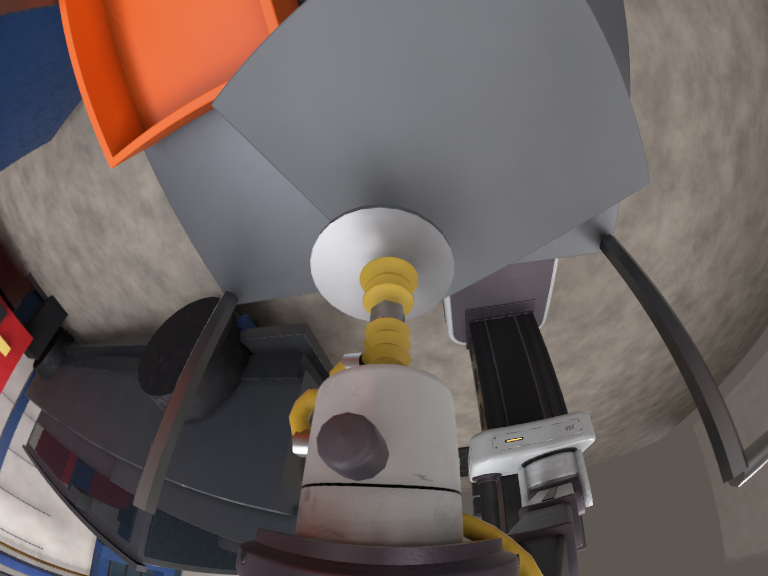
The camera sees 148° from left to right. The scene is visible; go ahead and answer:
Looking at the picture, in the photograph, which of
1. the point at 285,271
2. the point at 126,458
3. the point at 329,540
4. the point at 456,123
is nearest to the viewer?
the point at 329,540

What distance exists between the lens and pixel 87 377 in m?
1.530

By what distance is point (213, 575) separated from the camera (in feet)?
12.284

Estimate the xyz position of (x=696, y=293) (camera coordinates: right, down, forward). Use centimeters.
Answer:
(242.1, 4.3, 138.5)

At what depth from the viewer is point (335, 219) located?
0.108m

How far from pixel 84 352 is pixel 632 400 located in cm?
592.3

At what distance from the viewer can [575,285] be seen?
1410mm

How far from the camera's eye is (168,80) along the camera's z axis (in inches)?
9.62

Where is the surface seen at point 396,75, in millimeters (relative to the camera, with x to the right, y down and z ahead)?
(5, -92, 106)

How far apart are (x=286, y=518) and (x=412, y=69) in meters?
1.281

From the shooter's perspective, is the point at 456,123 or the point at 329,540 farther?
the point at 456,123

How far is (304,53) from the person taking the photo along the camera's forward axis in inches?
3.89

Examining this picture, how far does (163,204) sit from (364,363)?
1605mm

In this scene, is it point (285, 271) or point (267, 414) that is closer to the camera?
point (285, 271)

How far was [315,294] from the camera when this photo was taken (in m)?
1.529

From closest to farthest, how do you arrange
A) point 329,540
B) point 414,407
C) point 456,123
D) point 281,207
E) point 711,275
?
point 329,540, point 414,407, point 456,123, point 281,207, point 711,275

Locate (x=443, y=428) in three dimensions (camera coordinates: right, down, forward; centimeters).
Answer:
(1.4, 3.3, 6.3)

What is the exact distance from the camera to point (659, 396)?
100.19 inches

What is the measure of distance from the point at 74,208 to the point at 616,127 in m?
2.423

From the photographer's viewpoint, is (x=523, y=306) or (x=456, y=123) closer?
(x=456, y=123)

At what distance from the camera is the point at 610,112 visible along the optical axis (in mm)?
102

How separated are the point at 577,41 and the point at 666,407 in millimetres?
5560

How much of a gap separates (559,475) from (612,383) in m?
2.458
